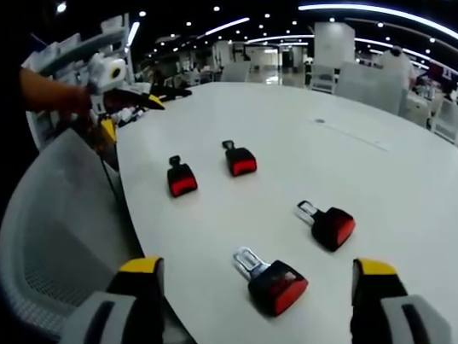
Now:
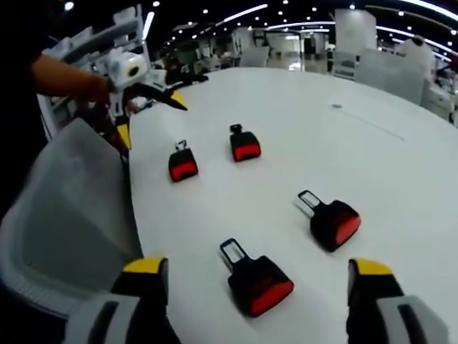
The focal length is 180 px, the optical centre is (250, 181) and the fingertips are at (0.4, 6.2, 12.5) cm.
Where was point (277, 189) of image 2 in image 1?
[275, 201]
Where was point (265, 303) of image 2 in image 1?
[285, 302]
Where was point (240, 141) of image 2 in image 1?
[237, 156]
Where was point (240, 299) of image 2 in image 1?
[260, 301]
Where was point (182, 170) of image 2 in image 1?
[181, 185]
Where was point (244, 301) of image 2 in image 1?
[265, 303]
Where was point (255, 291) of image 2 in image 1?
[276, 292]
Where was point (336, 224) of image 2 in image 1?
[336, 228]
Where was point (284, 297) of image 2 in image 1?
[300, 295]
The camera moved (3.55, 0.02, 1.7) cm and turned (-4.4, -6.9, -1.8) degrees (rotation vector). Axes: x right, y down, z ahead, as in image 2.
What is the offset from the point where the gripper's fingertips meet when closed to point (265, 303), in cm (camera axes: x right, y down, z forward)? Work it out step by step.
Same point in image 1: (285, 302)
Lens distortion: too large to triangulate
Depth by eye ≈ 13.1 cm
Right of the camera ≈ 1.4 cm
Down from the camera ≈ 10.6 cm
Offset = (right, down, depth) - fingertips = (1.4, 10.6, 13.1) - (0.4, 6.2, 12.5) = (1.0, 4.4, 0.6) cm
Is that point where the fingertips would close? no
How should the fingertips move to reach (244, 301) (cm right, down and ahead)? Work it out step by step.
Same point in image 1: (265, 303)
Lens distortion: too large to triangulate
Depth by eye ≈ 13.4 cm
Right of the camera ≈ -0.5 cm
Down from the camera ≈ 10.6 cm
Offset = (right, down, depth) - fingertips = (-0.5, 10.6, 13.4) - (0.4, 6.2, 12.5) = (-0.9, 4.4, 0.9) cm
Is that point where the fingertips would close? no
